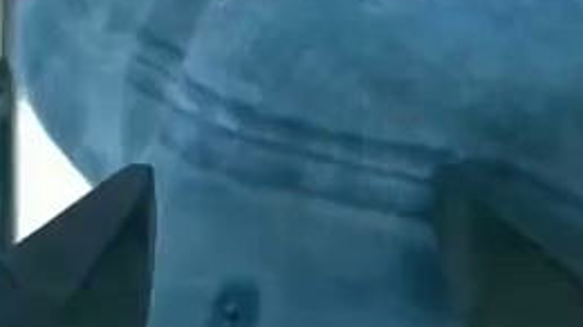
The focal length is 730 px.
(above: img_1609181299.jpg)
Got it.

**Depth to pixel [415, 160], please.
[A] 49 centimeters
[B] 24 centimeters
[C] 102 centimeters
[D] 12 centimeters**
[D] 12 centimeters

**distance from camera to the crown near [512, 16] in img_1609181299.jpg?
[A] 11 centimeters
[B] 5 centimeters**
[A] 11 centimeters

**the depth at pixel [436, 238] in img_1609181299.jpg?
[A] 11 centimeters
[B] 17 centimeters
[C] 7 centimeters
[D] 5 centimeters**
[A] 11 centimeters

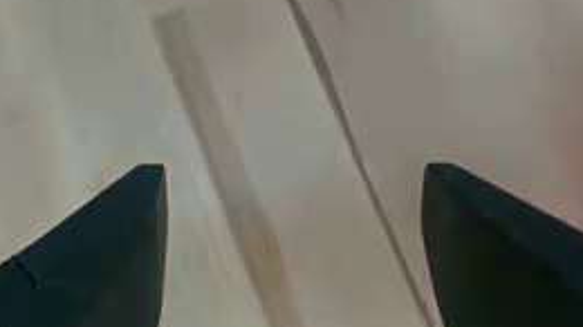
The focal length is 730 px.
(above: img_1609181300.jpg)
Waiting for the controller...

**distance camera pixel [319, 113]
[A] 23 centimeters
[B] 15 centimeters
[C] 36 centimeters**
[A] 23 centimeters

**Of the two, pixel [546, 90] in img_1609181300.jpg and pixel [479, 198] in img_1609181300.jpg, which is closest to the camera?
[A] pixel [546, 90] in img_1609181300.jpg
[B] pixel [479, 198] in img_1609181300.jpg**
[B] pixel [479, 198] in img_1609181300.jpg

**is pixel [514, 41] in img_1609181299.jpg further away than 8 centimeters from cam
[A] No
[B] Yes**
[B] Yes

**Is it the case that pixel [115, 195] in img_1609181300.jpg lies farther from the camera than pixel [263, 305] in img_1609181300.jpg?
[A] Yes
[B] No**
[B] No

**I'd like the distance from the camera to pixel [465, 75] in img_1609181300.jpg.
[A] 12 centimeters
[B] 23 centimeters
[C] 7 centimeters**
[B] 23 centimeters

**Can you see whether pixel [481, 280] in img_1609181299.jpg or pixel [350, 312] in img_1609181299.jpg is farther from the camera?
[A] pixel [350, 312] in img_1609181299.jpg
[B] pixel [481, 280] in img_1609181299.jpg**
[A] pixel [350, 312] in img_1609181299.jpg

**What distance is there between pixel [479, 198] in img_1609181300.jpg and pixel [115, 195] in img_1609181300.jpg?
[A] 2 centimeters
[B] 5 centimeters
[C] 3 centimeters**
[B] 5 centimeters

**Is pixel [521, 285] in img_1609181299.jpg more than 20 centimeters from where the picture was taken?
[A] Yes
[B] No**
[B] No

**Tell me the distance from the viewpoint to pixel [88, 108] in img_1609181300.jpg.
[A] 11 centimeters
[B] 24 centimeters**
[B] 24 centimeters

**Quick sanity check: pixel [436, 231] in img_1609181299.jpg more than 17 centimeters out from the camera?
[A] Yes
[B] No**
[B] No

